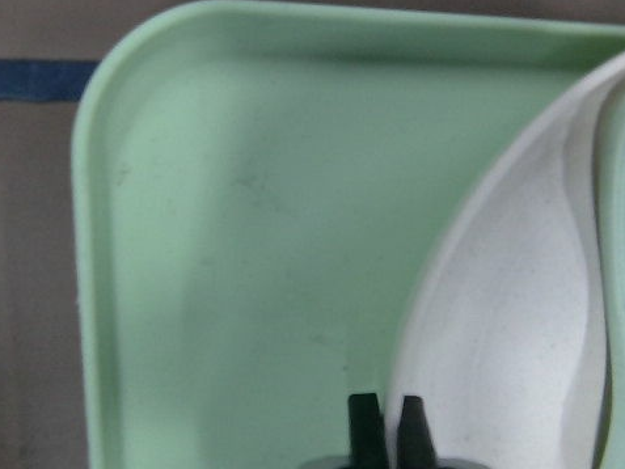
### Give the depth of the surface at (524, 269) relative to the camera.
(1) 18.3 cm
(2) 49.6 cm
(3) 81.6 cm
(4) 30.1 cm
(1)

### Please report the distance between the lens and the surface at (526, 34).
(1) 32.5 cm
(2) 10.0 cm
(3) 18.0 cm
(3)

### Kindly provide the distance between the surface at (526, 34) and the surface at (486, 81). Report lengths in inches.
0.7 in

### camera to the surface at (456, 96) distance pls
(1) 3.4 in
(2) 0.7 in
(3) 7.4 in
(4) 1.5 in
(3)

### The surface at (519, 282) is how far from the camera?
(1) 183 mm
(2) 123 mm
(1)

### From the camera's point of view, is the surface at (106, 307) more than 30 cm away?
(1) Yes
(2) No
(2)

